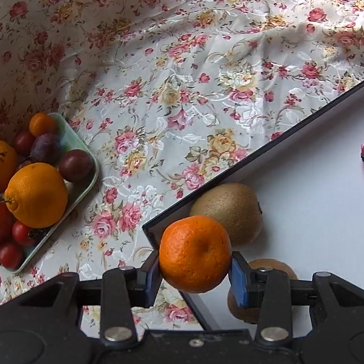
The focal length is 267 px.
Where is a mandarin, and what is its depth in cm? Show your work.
Location: (195, 255)
Edges: (158, 254), (231, 254)
Span in the image = 231 - 158 = 73 px
Physical span: about 3.4 cm
Distance = focal length * physical span / span in the image = 267 * 3.4 / 73 = 12.4 cm
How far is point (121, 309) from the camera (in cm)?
6.6
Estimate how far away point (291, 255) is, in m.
0.222
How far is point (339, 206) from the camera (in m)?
0.226
